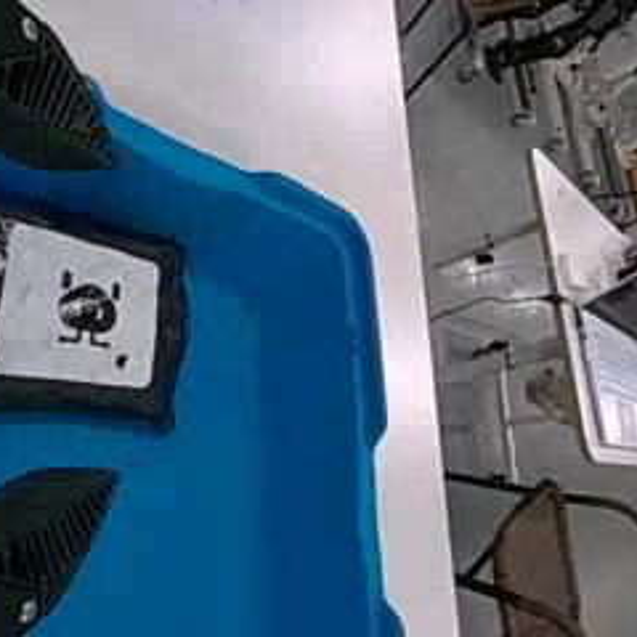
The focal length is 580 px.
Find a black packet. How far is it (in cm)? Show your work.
Position in the image: (17, 311)
Edges: (8, 410), (22, 203)
Apparent size = sqrt((22 - 8)**2 + (410 - 203)**2) = 207 px
Physical size ~ 7.9 cm
Depth = focal length * physical size / apparent size = 580 * 7.9 / 207 = 22.1 cm
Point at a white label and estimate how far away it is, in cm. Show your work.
Position in the image: (75, 319)
Edges: (3, 299), (154, 315)
Apparent size = sqrt((154 - 3)**2 + (315 - 299)**2) = 152 px
Physical size ~ 6.0 cm
Depth = focal length * physical size / apparent size = 580 * 6.0 / 152 = 22.9 cm
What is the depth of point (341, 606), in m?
0.270
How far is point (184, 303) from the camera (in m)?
0.279
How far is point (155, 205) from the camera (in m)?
0.259
